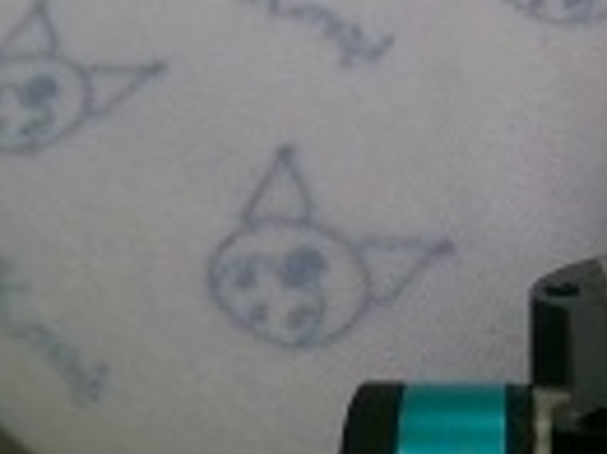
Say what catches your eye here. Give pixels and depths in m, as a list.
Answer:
- cloth (238, 34): 0.176 m

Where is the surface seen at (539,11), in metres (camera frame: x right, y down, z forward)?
(0.038, -0.035, 0.162)

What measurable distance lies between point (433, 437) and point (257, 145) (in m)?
0.090

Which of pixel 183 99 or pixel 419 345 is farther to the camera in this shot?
pixel 183 99

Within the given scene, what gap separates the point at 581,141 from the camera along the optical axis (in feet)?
0.493

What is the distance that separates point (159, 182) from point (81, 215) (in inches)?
0.54

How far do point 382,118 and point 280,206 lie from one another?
0.84 inches

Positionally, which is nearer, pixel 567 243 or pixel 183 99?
pixel 567 243

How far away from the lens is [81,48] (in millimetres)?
183

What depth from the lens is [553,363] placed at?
99mm

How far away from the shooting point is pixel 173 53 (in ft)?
0.583

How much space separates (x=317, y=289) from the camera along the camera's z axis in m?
0.156

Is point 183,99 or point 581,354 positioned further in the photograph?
point 183,99

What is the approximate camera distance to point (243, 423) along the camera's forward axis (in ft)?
0.507

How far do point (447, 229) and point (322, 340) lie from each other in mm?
25

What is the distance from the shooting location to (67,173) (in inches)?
6.86

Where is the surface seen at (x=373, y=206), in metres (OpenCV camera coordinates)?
(0.011, -0.003, 0.158)

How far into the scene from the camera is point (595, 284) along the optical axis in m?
0.102
